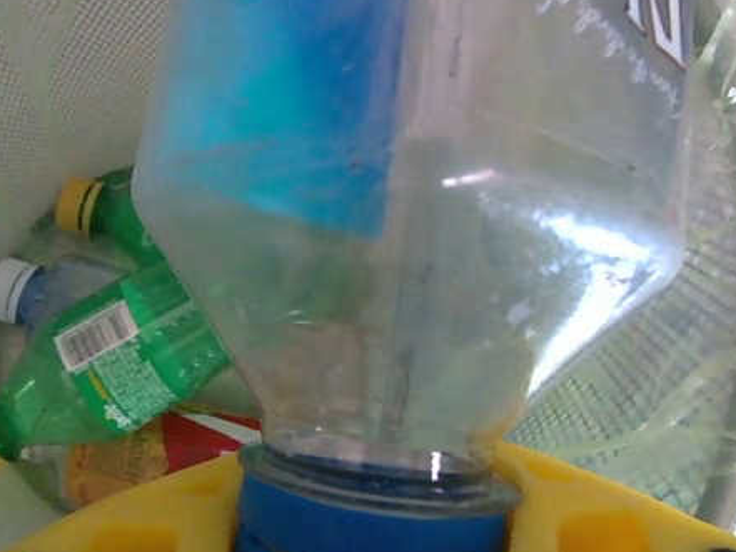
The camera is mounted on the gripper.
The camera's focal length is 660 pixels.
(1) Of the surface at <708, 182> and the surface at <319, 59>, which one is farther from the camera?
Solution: The surface at <708, 182>
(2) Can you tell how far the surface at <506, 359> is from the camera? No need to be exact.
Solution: 7 centimetres
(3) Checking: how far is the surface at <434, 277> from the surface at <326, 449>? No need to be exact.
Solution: 2 centimetres
